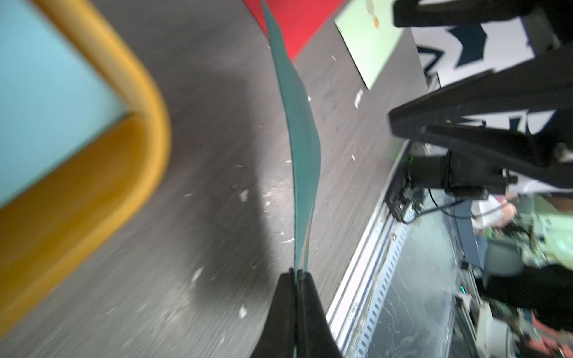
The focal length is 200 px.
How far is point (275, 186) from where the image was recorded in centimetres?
21.9

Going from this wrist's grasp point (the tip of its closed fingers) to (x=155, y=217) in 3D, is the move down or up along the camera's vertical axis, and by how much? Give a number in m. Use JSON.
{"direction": "up", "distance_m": 0.019}

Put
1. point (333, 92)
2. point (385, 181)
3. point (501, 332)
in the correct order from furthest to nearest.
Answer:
point (501, 332) → point (385, 181) → point (333, 92)

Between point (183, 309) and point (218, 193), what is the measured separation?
0.299ft

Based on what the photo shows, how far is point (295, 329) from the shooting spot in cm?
6.7

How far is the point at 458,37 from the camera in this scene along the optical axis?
472mm

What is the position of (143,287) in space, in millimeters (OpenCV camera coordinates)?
(-107, 79, 147)

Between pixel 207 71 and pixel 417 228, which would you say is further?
pixel 417 228

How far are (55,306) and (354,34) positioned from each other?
1.352 feet

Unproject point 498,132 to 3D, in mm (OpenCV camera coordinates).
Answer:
(96, -18, 92)

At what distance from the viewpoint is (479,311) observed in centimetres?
73.4

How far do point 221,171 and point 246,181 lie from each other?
0.026 metres

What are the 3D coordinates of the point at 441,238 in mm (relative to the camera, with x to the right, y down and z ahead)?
(412, 168, 549)

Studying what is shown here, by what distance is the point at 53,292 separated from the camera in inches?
4.73

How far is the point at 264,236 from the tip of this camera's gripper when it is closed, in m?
0.118

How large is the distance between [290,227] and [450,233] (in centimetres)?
61.3

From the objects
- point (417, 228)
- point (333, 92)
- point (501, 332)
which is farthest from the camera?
point (501, 332)

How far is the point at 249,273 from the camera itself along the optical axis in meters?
0.199

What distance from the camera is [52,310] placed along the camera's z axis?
0.393 feet

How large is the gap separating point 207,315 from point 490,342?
39.98 inches

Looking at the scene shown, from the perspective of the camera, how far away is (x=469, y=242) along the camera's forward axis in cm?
64.9

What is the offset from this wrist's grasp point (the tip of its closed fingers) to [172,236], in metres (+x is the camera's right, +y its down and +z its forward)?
(-0.094, -0.004, 0.063)

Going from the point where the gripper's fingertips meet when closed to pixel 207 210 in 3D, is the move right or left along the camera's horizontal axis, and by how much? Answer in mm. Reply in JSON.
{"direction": "left", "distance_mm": 73}

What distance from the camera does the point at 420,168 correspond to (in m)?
0.374

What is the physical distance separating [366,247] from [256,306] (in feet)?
0.664

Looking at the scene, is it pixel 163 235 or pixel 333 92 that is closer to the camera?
pixel 163 235

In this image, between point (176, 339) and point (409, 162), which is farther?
point (409, 162)
